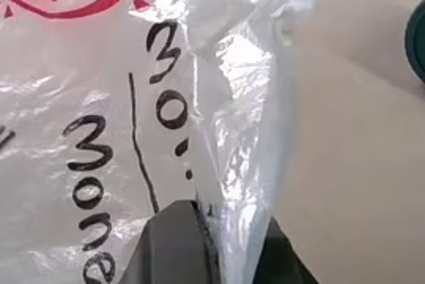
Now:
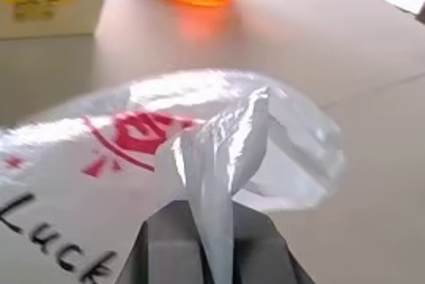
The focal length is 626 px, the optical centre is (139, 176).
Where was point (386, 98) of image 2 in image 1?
out of view
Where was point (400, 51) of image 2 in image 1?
out of view
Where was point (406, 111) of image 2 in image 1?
out of view
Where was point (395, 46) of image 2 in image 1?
out of view
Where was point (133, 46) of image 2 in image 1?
out of view
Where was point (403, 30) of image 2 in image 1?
out of view
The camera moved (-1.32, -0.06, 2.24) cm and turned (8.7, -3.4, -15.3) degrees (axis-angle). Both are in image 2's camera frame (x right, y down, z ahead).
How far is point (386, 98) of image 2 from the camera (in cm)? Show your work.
Same point in image 1: out of view, so can't triangulate
Estimated depth ≈ 47.8 cm
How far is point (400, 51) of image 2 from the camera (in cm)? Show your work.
Same point in image 1: out of view, so can't triangulate
Estimated depth ≈ 56.7 cm
